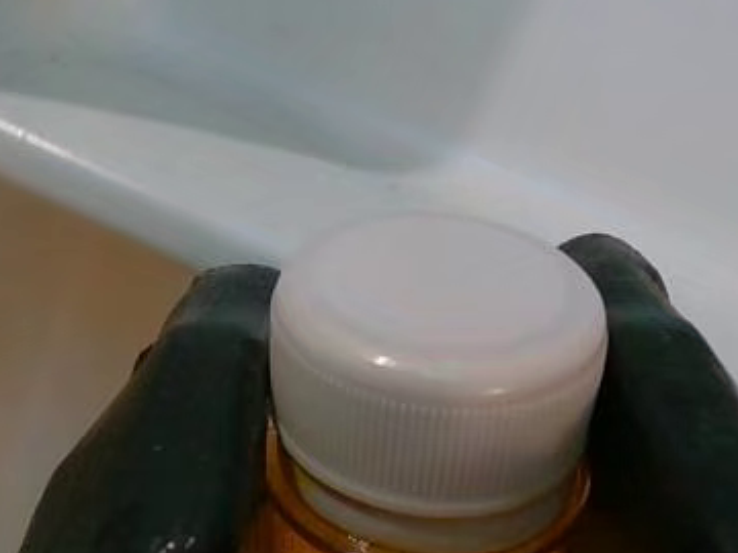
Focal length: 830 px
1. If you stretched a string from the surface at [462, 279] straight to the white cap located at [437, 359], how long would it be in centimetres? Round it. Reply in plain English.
They're about 1 centimetre apart.
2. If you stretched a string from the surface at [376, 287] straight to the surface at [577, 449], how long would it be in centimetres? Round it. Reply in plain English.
They're about 2 centimetres apart.
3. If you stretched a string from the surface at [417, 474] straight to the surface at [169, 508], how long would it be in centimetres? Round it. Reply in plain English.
They're about 2 centimetres apart.
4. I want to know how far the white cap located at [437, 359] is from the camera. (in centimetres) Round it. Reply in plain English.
The depth is 6 centimetres.
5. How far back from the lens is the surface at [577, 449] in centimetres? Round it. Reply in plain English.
It's about 7 centimetres away.
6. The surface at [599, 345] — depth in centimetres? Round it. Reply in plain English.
Somewhere near 7 centimetres.
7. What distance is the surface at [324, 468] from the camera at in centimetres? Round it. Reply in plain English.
Its depth is about 7 centimetres.
